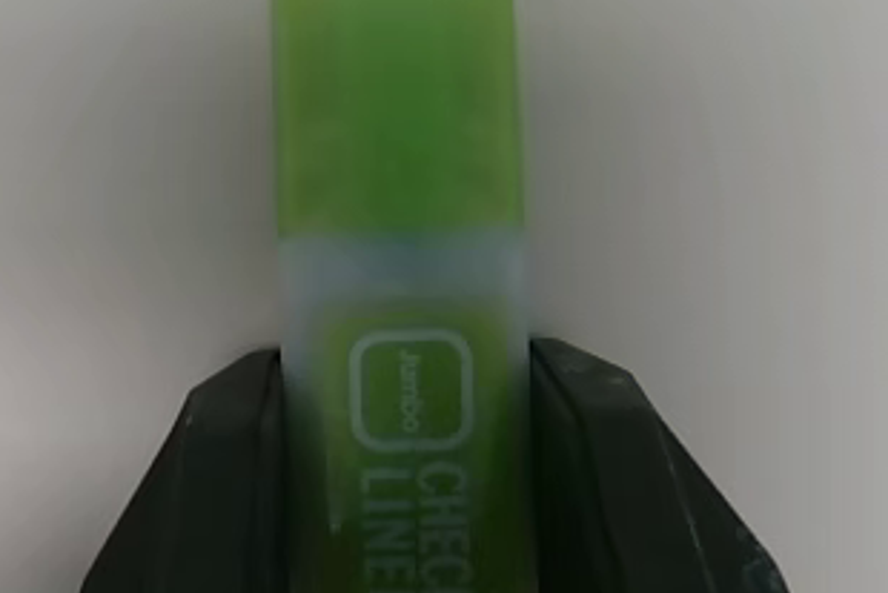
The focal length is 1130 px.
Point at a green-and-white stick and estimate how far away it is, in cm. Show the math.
Position in the image: (396, 313)
Opposite edges: (289, 377), (526, 367)
Size in the image = sqrt((526 - 289)^2 + (377 - 367)^2) = 237 px
True size: about 2.3 cm
Depth = focal length * true size / size in the image = 1130 * 2.3 / 237 = 11.0 cm
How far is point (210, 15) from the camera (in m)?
0.12
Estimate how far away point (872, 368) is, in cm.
12.1
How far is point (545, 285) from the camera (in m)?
0.12
